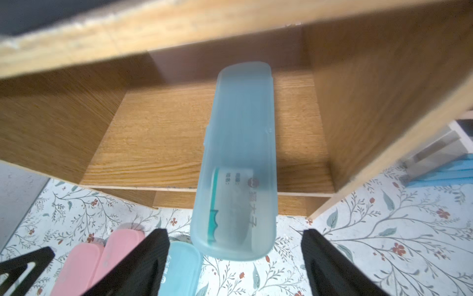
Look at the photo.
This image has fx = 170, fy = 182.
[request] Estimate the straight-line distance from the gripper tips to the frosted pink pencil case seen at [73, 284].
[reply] about 0.428 m
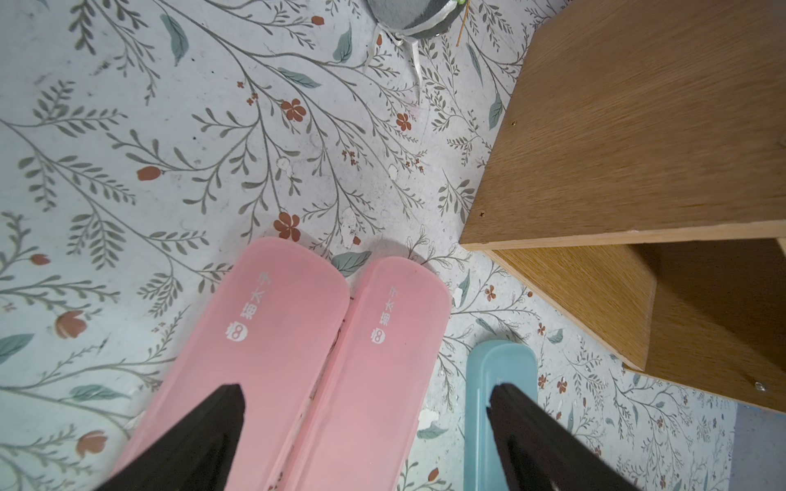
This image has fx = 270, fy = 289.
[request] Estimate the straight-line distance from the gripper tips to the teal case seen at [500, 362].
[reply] about 0.188 m
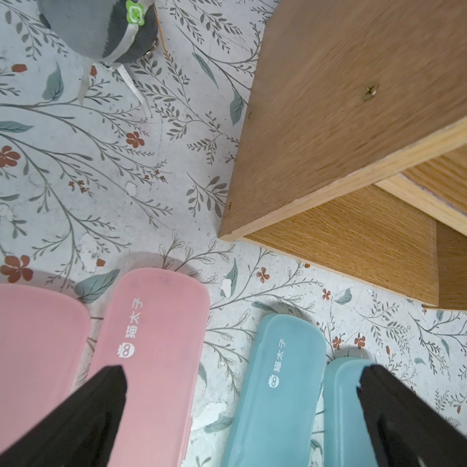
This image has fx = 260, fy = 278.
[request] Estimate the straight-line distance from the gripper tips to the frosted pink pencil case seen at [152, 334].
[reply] about 0.118 m
